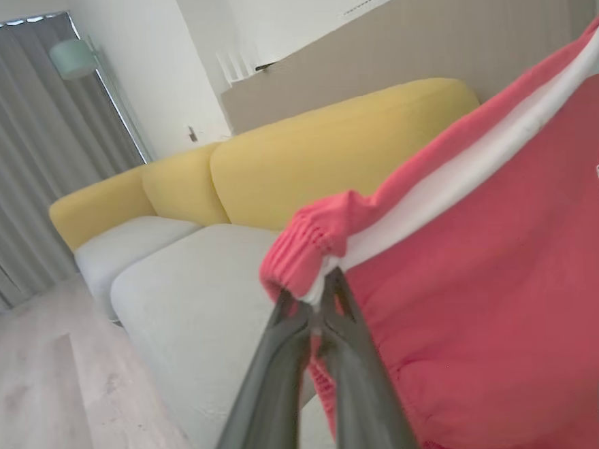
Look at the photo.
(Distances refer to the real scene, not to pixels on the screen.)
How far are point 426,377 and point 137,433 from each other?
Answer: about 116.5 centimeters
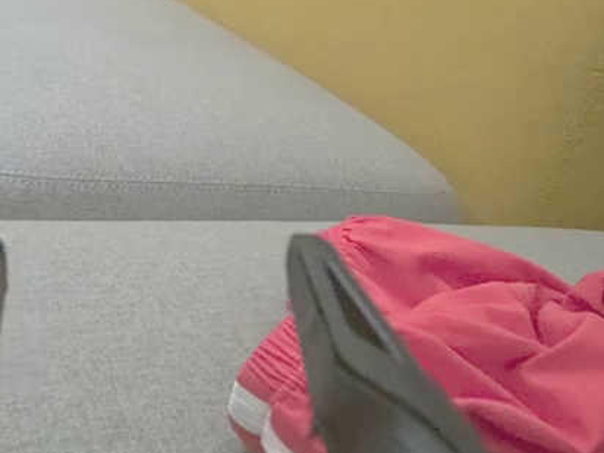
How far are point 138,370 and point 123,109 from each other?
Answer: about 41.8 centimeters
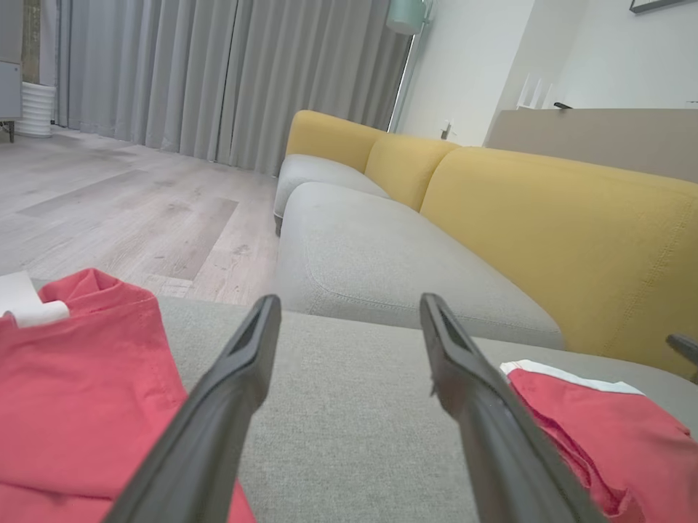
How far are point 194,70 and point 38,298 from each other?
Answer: about 353.9 centimeters
